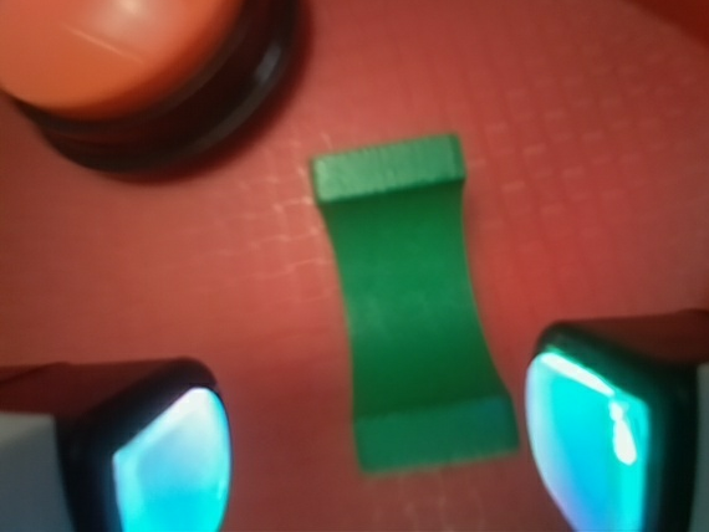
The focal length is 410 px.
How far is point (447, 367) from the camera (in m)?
0.086
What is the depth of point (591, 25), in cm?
11.1
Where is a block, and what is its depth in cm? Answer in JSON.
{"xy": [409, 310], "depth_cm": 9.3}
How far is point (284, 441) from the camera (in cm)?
10.4
